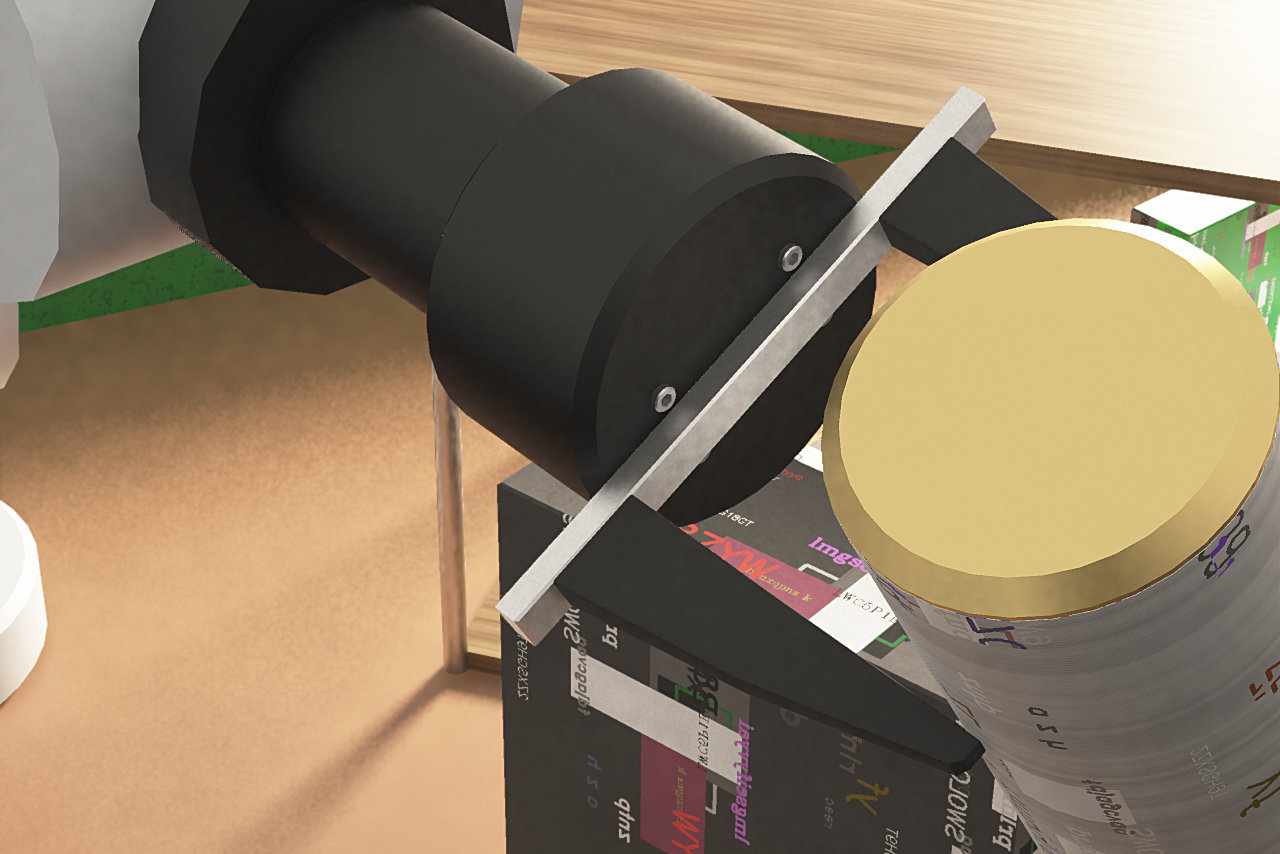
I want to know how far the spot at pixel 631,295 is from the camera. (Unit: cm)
45.4
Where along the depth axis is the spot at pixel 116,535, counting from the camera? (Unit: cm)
102.9
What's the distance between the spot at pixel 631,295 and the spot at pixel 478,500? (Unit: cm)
60.2
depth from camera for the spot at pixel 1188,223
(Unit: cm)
105.2
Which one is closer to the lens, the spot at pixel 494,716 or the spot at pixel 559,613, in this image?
spot at pixel 559,613
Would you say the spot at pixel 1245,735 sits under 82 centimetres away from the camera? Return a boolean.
true
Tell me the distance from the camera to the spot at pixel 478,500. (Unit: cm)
105.1
